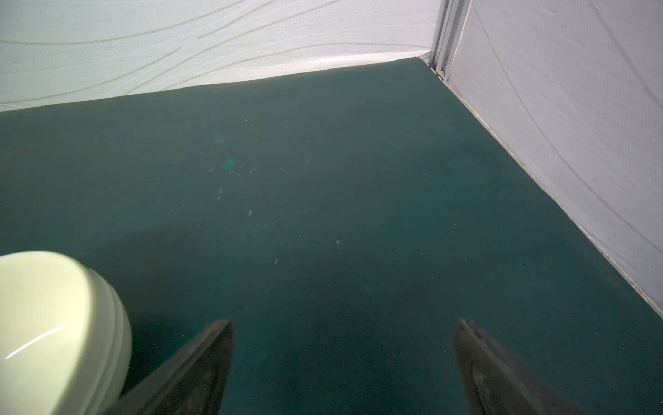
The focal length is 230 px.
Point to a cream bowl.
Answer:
(53, 323)

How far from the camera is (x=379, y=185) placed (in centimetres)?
24.0

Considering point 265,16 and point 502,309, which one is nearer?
point 502,309

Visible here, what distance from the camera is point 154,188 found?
24.3 cm

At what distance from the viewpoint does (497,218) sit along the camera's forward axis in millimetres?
219

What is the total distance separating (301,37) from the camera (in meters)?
0.37

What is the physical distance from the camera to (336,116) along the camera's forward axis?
0.32 metres

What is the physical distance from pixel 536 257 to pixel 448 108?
212mm

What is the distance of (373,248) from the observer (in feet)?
0.65

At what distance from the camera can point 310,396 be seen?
0.455ft

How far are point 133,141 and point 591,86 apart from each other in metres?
0.51

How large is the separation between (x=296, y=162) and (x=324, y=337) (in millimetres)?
173

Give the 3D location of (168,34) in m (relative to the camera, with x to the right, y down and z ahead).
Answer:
(-0.237, -0.228, 0.333)

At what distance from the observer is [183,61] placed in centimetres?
35.9

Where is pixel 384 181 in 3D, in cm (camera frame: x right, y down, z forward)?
(5.4, -2.2, 24.4)

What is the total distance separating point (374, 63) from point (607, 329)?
0.42 metres

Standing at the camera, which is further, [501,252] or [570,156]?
[570,156]

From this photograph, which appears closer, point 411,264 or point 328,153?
point 411,264
